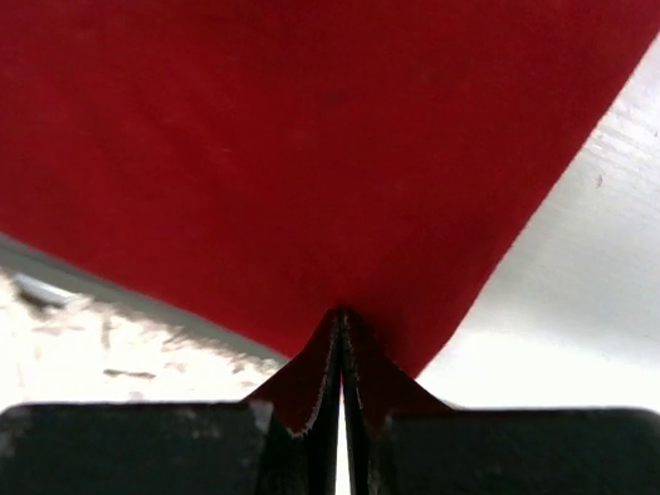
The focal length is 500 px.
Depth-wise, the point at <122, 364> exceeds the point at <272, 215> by 2.8 inches.
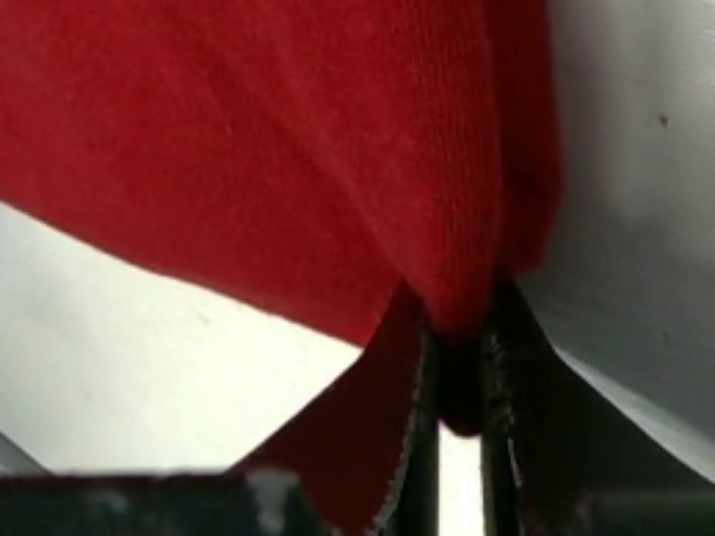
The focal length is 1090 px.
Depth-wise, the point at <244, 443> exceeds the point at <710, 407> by 4.6 inches.
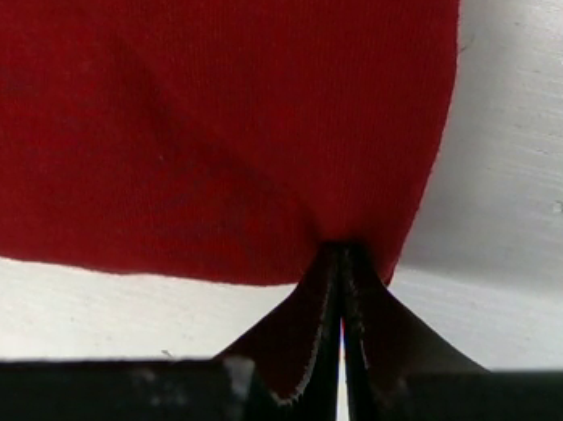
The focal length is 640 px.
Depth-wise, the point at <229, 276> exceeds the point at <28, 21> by 1.2 inches.
